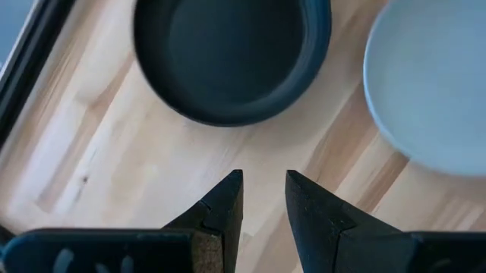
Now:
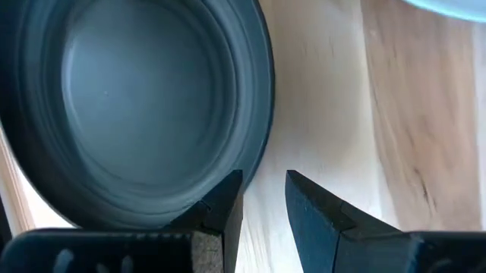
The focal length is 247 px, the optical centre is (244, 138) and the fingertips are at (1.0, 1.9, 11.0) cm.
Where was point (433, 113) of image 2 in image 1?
[342, 152]
